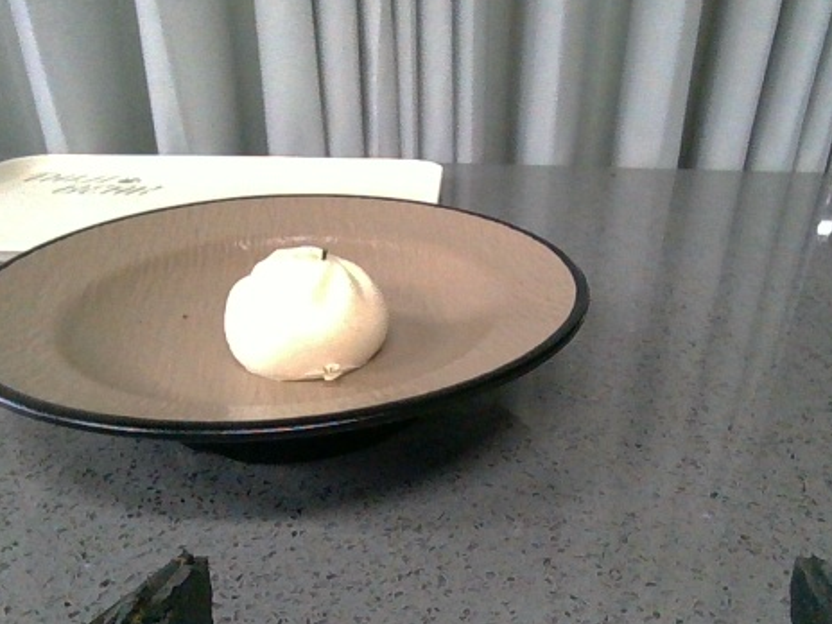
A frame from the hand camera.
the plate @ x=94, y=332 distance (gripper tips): 22 cm
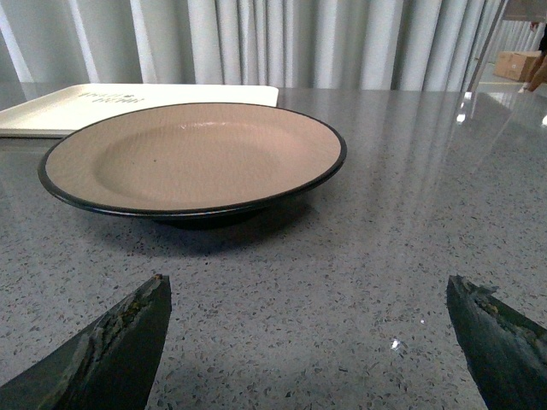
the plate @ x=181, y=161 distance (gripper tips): 24 cm
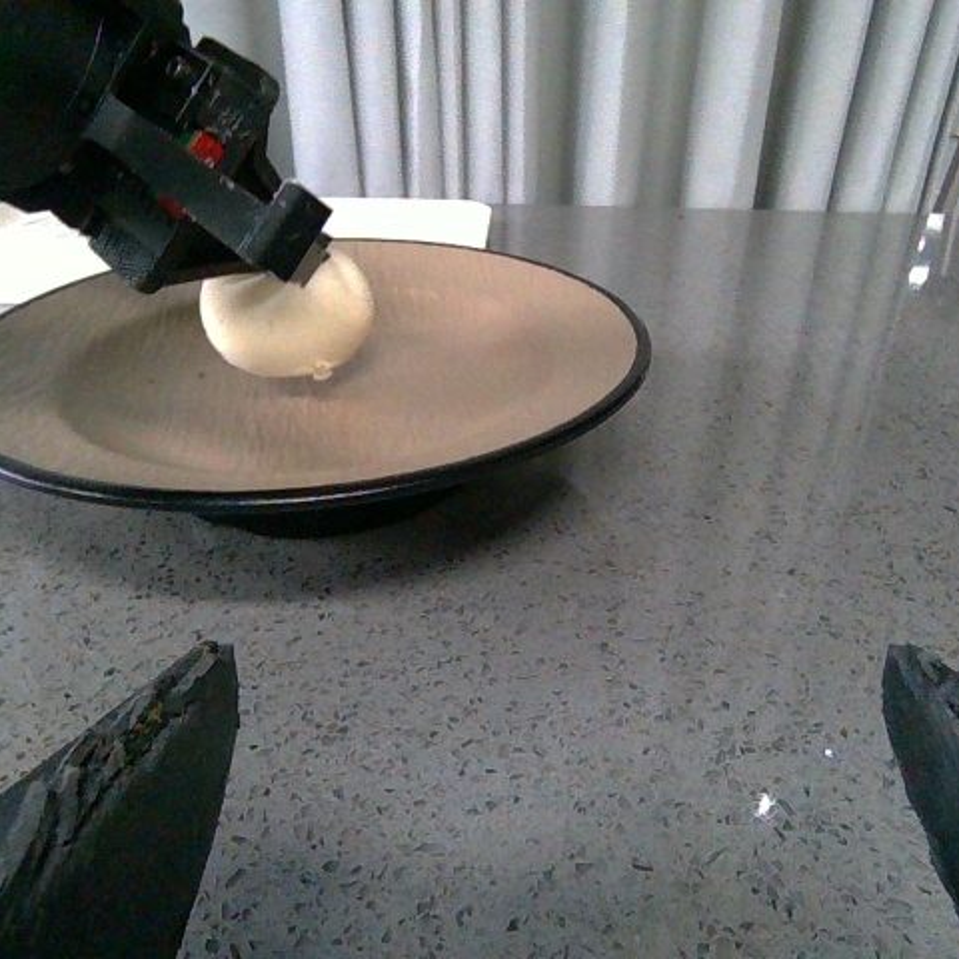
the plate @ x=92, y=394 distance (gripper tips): 22 cm
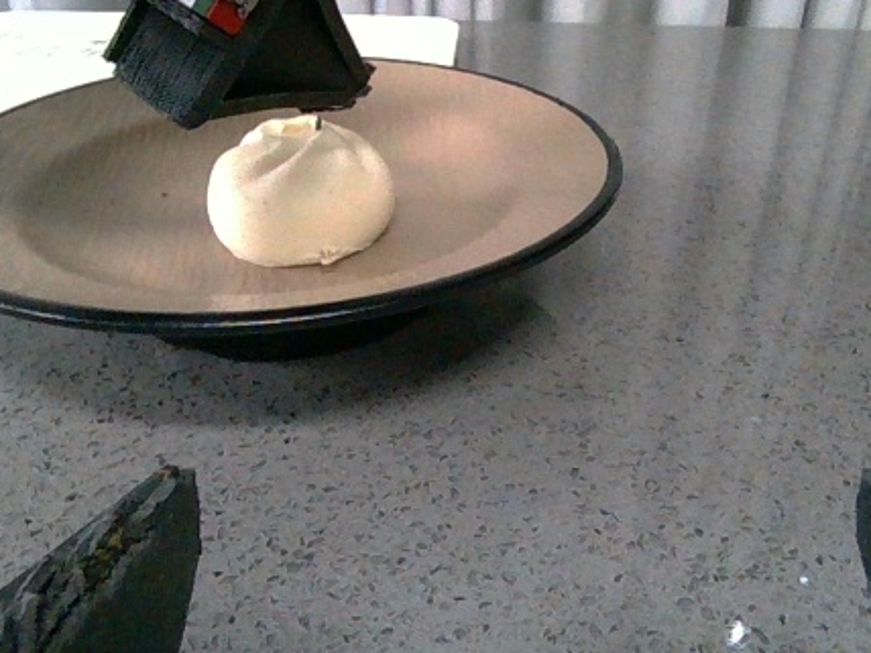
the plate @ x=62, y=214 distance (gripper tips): 22 cm
